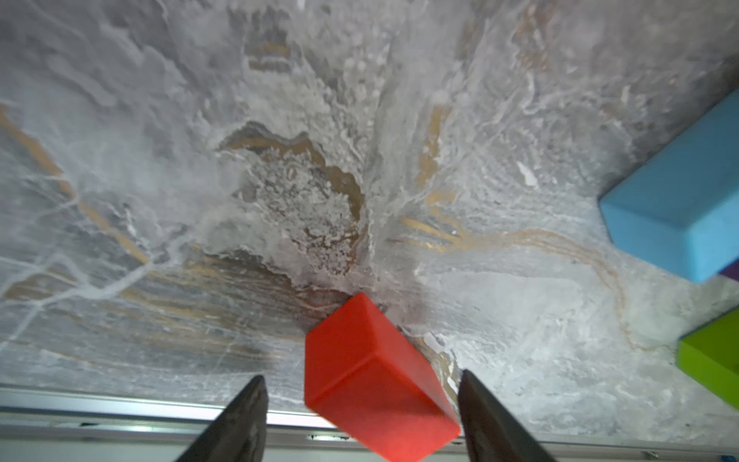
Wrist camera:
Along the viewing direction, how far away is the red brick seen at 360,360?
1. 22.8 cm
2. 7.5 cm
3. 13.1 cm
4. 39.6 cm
2.

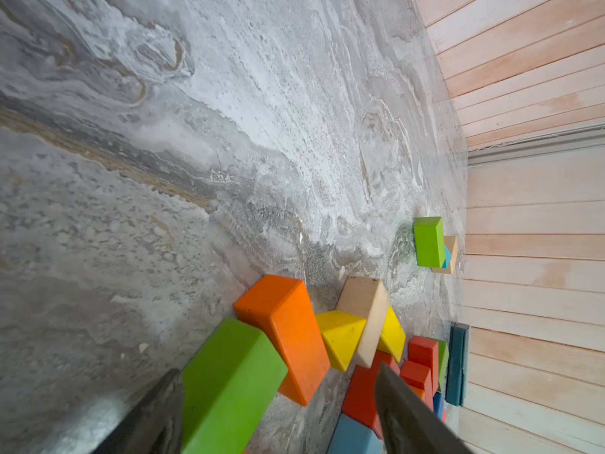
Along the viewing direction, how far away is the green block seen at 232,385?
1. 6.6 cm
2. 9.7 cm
2.

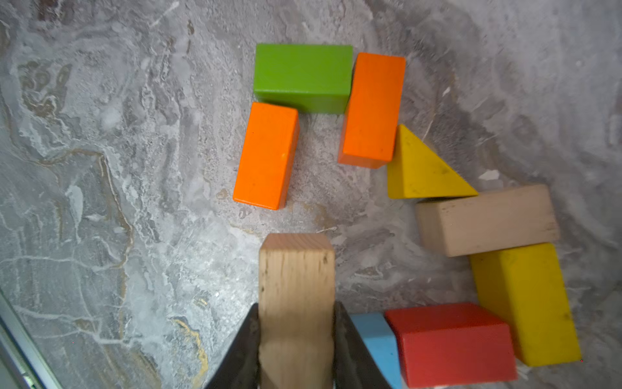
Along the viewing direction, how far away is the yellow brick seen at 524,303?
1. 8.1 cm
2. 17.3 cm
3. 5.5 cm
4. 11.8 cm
4.

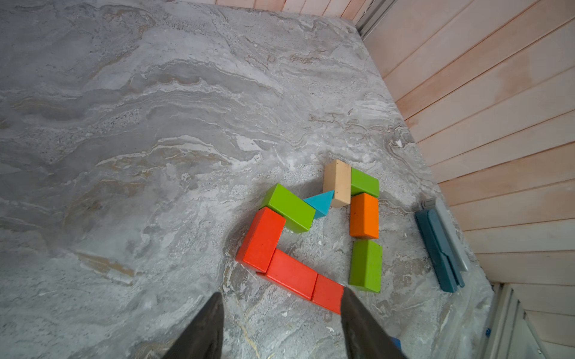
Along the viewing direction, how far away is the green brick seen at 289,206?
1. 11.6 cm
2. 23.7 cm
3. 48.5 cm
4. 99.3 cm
2.

